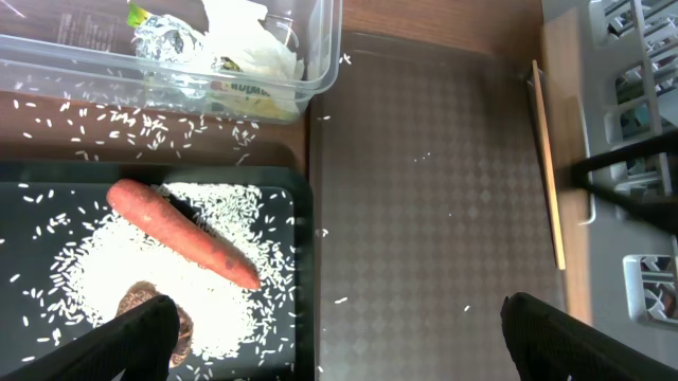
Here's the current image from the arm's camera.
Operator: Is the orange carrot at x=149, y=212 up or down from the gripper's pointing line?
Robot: down
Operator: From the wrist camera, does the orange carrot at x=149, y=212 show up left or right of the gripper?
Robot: left
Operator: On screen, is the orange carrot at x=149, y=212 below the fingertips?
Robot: no
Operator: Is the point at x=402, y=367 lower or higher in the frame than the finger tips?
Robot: lower
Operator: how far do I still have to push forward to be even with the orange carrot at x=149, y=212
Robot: 150 mm
